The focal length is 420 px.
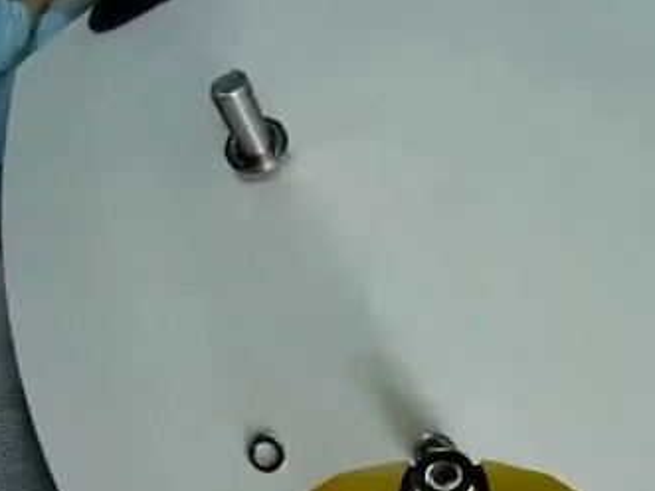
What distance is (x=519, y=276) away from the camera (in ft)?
0.66

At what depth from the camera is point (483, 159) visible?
0.23 metres

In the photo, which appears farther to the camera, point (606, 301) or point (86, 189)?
point (86, 189)

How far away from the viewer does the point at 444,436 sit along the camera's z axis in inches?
6.99

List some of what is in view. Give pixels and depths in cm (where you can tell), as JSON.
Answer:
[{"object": "small dark metal ring washer", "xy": [444, 480]}, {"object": "grey metal threaded stud", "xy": [240, 125], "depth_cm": 20.4}]

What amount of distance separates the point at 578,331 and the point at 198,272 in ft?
0.69

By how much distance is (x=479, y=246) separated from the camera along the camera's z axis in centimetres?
20.9

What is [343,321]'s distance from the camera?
208mm

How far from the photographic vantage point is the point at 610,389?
169mm

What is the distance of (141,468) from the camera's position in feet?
0.65

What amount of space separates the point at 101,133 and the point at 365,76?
0.21m

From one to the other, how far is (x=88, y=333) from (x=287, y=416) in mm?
144

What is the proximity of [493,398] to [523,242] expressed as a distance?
0.280 feet

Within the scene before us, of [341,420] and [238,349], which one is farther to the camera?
[238,349]

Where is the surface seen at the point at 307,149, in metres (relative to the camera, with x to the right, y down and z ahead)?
(-0.013, -0.058, 0.248)

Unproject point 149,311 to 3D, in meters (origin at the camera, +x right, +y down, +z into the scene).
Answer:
(-0.107, 0.036, 0.230)

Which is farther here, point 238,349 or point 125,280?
point 125,280

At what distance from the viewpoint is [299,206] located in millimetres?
235
